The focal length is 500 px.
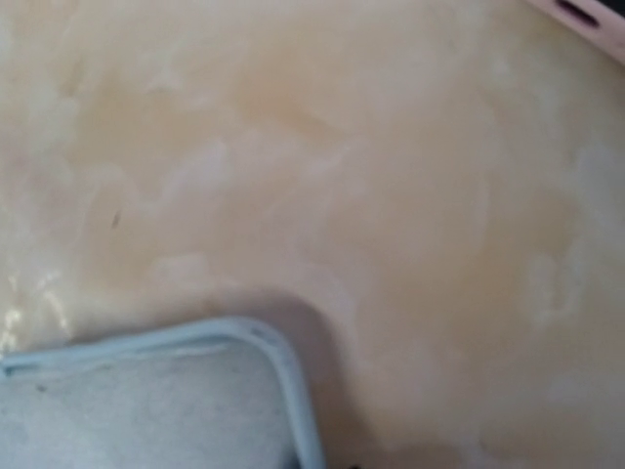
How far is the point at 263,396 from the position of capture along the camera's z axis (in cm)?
9.9

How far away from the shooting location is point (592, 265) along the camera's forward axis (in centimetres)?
9.5

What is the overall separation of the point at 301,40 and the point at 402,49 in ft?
0.07

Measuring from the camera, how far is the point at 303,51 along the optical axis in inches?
4.24

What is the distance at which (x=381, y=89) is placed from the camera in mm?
105

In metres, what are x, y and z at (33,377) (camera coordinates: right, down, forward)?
(-0.065, 0.034, 0.107)

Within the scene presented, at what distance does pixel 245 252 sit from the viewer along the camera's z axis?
105 millimetres

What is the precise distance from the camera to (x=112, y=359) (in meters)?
0.10

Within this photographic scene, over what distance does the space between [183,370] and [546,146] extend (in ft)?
0.30

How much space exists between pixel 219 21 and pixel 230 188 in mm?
41

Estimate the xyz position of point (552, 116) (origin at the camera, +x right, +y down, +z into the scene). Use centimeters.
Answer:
(5.3, -2.5, 9.9)

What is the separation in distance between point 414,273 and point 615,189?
0.05m

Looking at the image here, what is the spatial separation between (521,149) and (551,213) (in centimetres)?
1.5

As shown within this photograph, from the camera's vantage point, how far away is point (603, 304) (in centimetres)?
9.4

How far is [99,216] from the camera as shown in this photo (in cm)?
11.0

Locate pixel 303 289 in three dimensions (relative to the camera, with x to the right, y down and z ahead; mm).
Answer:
(-1, 11, 102)

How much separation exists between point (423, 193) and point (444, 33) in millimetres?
37

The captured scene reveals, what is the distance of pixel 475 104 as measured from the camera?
10.2 cm
